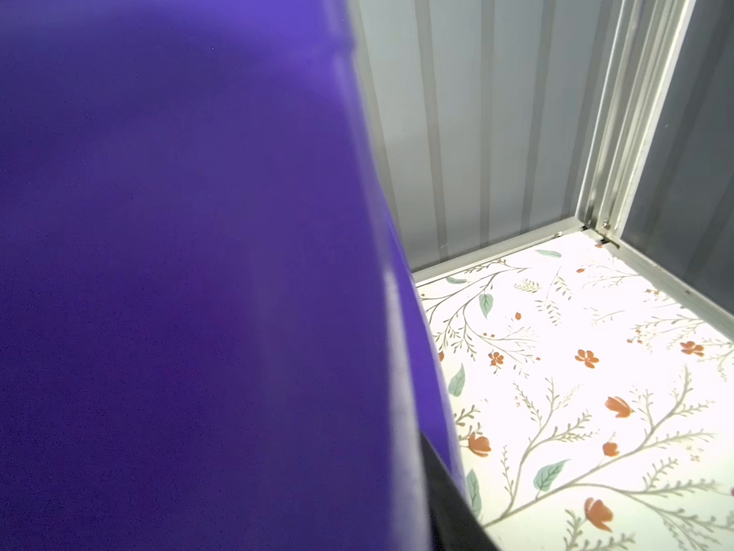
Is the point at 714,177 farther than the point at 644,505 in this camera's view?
Yes

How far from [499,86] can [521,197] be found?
5.18 inches

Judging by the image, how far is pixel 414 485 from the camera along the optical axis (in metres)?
0.075

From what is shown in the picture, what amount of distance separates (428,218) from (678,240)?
0.263 m

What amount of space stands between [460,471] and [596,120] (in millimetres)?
376

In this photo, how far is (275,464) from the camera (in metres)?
0.097

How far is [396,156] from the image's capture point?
1.041 feet

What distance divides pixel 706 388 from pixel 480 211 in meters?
0.237

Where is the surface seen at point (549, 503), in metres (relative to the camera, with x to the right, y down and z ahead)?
(0.121, 0.140, 0.210)

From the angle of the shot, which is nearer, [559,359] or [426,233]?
[559,359]

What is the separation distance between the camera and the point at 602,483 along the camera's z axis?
211mm

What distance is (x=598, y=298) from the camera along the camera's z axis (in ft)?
1.003

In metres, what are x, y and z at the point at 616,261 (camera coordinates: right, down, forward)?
(0.261, -0.013, 0.330)

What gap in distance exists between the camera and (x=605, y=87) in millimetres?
321

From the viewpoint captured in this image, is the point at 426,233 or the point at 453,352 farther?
the point at 426,233

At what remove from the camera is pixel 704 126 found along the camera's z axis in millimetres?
282

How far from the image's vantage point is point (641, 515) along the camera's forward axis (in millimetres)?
197

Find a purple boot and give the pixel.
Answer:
[146, 263]
